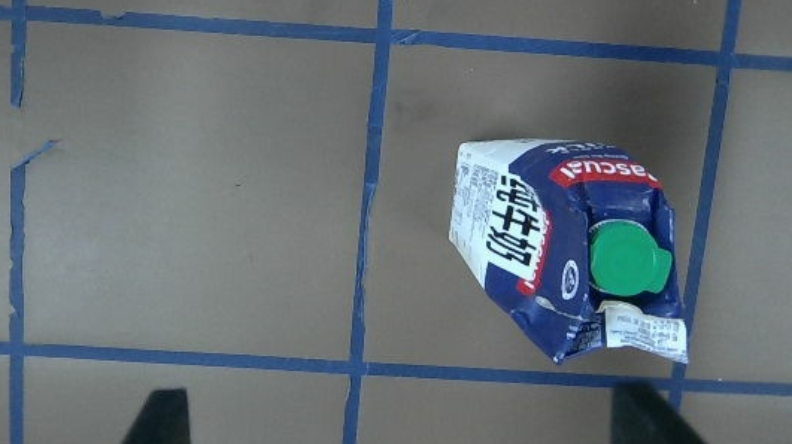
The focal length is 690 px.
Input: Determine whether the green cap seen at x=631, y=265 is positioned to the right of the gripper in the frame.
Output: Yes.
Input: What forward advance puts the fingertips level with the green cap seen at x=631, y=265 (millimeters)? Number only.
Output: 138
